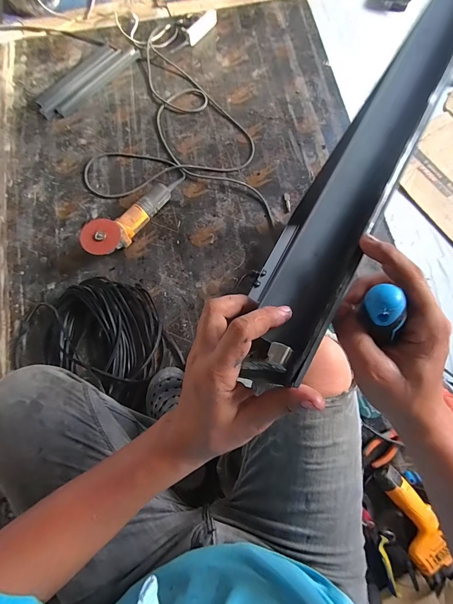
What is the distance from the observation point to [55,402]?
0.393m

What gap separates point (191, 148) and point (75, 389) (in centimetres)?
82.4

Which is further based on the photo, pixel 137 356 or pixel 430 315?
pixel 137 356

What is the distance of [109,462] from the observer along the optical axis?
0.894 feet

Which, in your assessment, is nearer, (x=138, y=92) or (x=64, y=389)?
(x=64, y=389)

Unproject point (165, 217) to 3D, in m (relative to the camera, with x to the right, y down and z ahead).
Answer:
(-0.183, -0.251, 0.902)

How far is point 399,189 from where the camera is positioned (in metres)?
0.912

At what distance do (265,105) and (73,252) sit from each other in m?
0.776

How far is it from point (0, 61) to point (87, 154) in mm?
528

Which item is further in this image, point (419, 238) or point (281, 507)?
point (419, 238)

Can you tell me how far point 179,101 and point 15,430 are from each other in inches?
41.83

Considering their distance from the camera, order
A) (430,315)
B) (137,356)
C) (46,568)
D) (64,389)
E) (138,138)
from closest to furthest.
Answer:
(430,315)
(46,568)
(64,389)
(137,356)
(138,138)

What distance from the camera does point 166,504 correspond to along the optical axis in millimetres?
429

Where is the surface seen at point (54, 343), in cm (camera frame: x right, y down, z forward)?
(-45.6, 10.9, 79.9)

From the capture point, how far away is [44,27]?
1.122 metres

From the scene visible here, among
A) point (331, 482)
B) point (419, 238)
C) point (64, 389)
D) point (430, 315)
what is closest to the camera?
point (430, 315)

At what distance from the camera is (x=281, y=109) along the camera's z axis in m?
0.996

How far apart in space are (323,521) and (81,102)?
1289mm

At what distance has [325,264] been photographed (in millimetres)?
254

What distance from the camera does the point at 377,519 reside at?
680mm

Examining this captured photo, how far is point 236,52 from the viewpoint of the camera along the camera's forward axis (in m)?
1.066

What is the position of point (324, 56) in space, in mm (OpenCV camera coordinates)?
(339, -847, 1041)

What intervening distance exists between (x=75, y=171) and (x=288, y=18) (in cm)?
95.0
